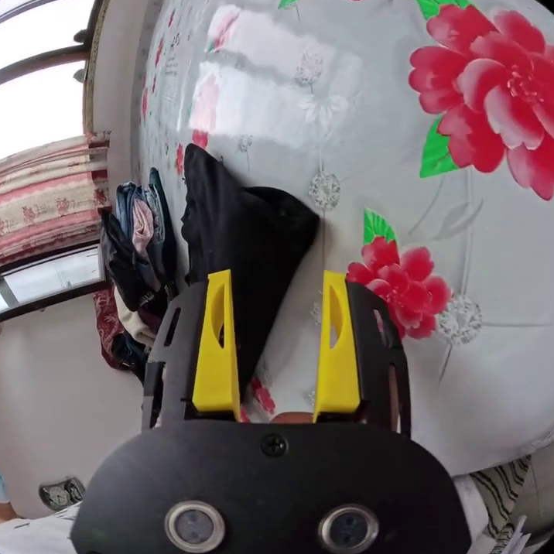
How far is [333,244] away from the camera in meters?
0.169

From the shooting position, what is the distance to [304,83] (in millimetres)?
142

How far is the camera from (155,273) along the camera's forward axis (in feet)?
2.078

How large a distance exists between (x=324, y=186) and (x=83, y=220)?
195.6cm

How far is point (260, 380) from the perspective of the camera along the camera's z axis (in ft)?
1.081

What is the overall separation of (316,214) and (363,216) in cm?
4.1

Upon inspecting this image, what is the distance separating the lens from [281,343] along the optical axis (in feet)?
0.847

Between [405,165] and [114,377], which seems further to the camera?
[114,377]

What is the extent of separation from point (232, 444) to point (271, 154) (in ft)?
0.742

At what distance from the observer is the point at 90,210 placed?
49.64 inches

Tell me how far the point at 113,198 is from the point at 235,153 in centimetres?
172.6

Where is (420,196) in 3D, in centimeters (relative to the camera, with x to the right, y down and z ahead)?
(8.5, -4.7, 10.7)

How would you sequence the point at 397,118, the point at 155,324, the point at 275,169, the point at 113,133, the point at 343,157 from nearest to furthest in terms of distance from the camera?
the point at 397,118 → the point at 343,157 → the point at 275,169 → the point at 155,324 → the point at 113,133

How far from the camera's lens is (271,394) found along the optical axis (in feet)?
1.025

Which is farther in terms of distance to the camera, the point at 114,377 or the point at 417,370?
the point at 114,377

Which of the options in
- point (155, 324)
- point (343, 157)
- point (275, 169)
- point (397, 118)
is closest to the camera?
point (397, 118)

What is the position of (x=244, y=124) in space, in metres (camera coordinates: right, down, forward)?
(-0.036, -0.181, 0.218)

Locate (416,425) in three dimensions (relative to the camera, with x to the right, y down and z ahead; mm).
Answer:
(113, 118, 128)

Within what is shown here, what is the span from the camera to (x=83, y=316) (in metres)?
1.504

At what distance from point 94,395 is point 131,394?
34.0 centimetres

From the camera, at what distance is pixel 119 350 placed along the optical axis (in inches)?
32.19

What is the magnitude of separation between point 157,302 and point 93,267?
4.460ft

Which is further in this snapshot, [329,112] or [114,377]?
[114,377]
